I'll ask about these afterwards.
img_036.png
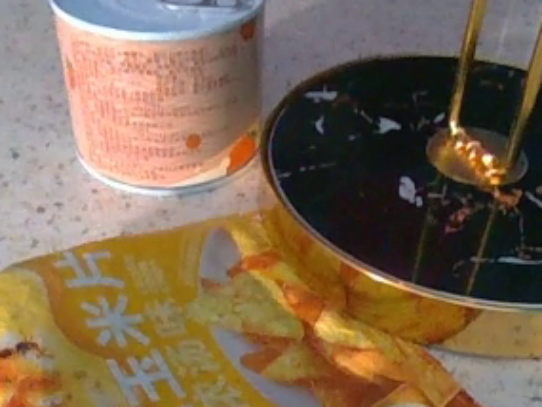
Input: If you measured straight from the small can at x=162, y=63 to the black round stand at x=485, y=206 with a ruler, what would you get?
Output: 11.5 centimeters
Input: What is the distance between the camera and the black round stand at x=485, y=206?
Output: 24.8 centimeters
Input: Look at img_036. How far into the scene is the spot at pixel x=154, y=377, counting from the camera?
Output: 18.0 centimeters
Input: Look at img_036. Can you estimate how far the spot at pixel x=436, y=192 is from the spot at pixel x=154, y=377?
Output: 12.0 centimeters
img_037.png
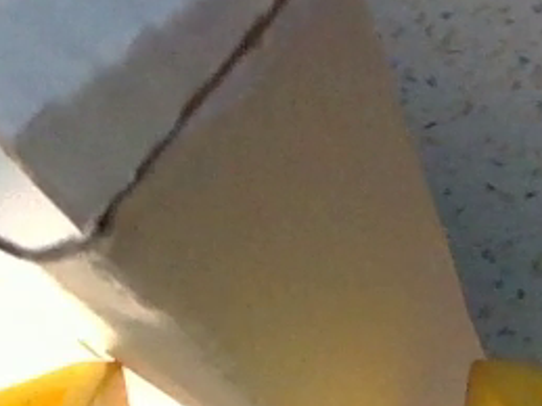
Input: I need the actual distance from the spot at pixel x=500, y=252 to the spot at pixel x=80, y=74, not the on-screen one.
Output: 12.8 centimeters
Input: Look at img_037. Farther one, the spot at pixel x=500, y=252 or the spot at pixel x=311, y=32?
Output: the spot at pixel x=500, y=252
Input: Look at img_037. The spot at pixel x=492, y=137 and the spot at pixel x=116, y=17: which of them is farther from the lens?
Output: the spot at pixel x=492, y=137
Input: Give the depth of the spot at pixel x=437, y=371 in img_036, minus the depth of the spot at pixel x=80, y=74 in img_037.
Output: 15.2 centimeters
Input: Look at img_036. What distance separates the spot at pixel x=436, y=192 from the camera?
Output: 25.3 centimeters
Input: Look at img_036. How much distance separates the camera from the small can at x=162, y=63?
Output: 24.8 centimeters
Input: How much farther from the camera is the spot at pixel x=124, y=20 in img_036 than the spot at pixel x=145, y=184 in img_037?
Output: 19.5 centimeters
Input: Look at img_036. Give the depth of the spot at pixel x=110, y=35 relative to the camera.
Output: 24.6 centimeters
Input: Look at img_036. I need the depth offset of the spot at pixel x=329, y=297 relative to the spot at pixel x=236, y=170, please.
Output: -6.1 centimeters
